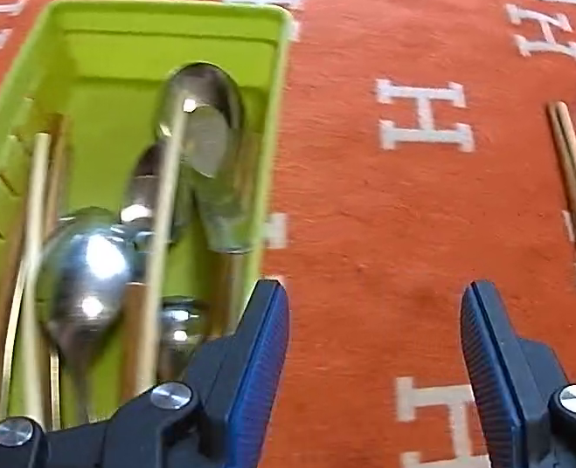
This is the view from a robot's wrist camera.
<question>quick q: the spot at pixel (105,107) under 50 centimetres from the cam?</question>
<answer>Yes</answer>
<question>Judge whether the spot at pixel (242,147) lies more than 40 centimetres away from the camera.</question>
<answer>No</answer>
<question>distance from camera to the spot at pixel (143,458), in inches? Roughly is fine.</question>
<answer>3 inches</answer>
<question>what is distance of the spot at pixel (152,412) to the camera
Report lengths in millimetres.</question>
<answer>81 millimetres</answer>
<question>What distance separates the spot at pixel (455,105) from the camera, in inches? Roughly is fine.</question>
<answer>10 inches</answer>
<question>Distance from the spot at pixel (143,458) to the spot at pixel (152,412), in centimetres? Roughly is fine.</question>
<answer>1 centimetre</answer>
